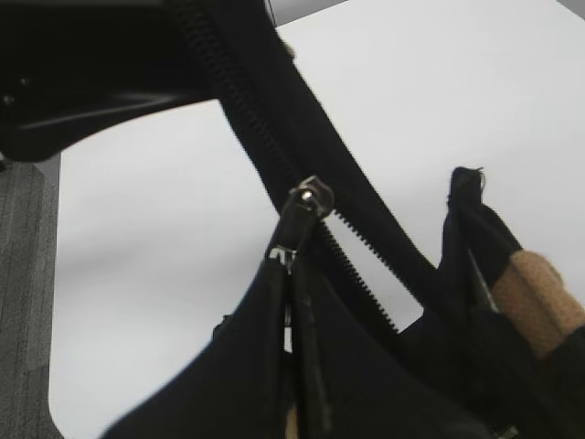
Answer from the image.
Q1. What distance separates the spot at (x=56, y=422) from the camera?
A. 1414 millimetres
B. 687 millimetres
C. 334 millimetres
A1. C. 334 millimetres

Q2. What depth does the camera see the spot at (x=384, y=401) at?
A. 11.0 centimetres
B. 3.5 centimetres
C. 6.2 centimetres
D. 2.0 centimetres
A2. C. 6.2 centimetres

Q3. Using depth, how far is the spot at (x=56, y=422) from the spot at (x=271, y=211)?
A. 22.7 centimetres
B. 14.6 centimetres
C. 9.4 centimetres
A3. A. 22.7 centimetres

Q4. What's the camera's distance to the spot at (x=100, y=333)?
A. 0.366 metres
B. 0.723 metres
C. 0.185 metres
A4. A. 0.366 metres

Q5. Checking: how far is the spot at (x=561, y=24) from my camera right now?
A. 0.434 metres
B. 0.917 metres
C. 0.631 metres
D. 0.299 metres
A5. A. 0.434 metres

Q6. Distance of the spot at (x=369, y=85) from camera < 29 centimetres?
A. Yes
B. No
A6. B. No

